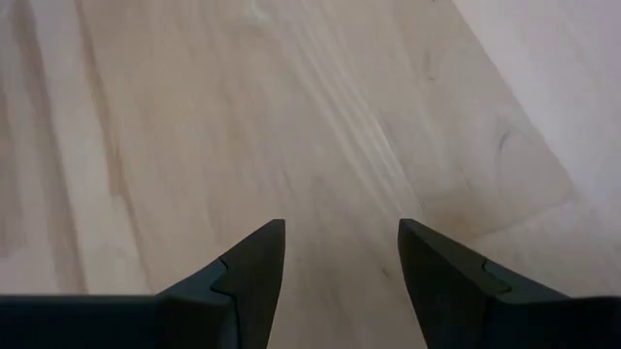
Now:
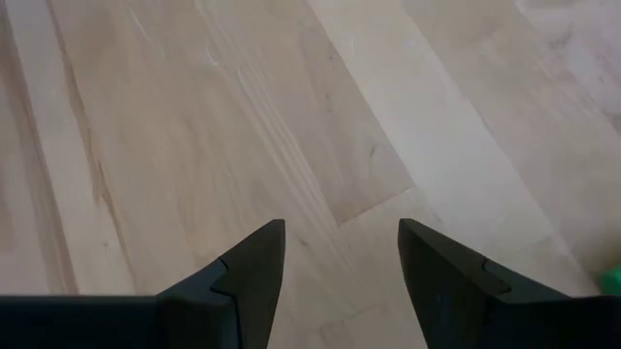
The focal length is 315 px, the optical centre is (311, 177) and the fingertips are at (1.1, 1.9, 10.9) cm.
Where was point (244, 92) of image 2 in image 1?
[303, 56]
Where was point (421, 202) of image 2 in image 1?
[588, 221]
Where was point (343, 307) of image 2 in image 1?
out of view
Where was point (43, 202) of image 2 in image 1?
[55, 194]
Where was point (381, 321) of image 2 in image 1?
out of view
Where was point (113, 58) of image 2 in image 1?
[135, 18]
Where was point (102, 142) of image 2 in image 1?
[120, 123]
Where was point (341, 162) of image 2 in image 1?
[448, 154]
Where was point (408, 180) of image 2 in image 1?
[567, 186]
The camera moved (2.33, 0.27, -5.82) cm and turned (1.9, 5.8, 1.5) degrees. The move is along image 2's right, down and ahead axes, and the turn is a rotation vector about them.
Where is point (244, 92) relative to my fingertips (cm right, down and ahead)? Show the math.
Same point in image 1: (303, 56)
Lens distortion: small
Without the rotation = (303, 56) rotated by (-1.9, -5.8, -1.5) degrees = (268, 68)
Disparity in x = 268 - 244 = 24 px
Pixels from centre = 268 - 311 = -43 px
Depth = (focal length * move right - pixels from centre * move ahead) / disparity = (315 * 2.33 - (-43) * (-5.82)) / 24 = (733.95 - 250.26) / 24 = 483.69 / 24 = 20.2 cm
Right of the camera = (x - centre x) * depth / focal length = (244 - 311) * 20.2 / 315 = -4.3 cm
Down from the camera = (y - centre y) * depth / focal length = (92 - 177) * 20.2 / 315 = -5.5 cm
Offset = (right, down, depth) - fingertips = (-4.3, -5.5, 20.2) - (1.1, 1.9, 10.9) = (-5.4, -7.4, 9.3) cm
Between the fingers? no
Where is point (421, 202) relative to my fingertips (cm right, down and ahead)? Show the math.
Same point in image 1: (588, 221)
Lens distortion: small
Without the rotation = (588, 221) rotated by (-1.9, -5.8, -1.5) degrees = (538, 222)
Disparity in x = 538 - 421 = 117 px
Pixels from centre = 538 - 311 = 227 px
Depth = (focal length * move right - pixels from centre * move ahead) / disparity = (315 * 2.33 - 227 * (-5.82)) / 117 = (733.95 - (-1321.14)) / 117 = 2055.09 / 117 = 17.6 cm
Right of the camera = (x - centre x) * depth / focal length = (421 - 311) * 17.6 / 315 = 6.1 cm
Down from the camera = (y - centre y) * depth / focal length = (202 - 177) * 17.6 / 315 = 1.4 cm
Offset = (right, down, depth) - fingertips = (6.1, 1.4, 17.6) - (1.1, 1.9, 10.9) = (5.0, -0.5, 6.7) cm
Between the fingers? no
